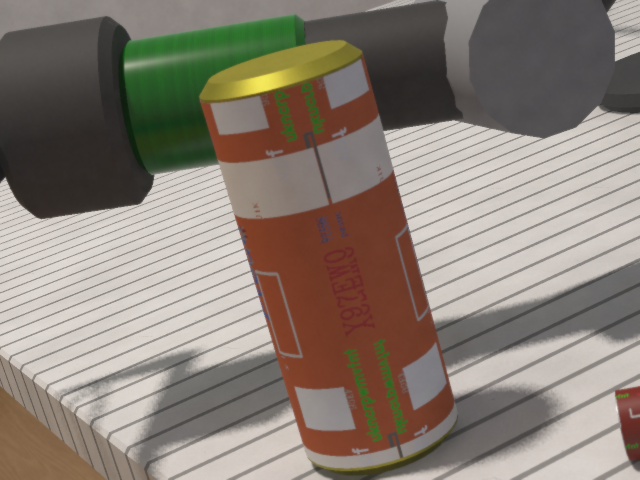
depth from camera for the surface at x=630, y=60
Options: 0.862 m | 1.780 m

0.862 m

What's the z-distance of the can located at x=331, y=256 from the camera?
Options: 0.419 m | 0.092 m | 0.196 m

0.419 m

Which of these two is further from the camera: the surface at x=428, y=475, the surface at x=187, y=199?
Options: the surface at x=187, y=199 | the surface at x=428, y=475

the surface at x=187, y=199

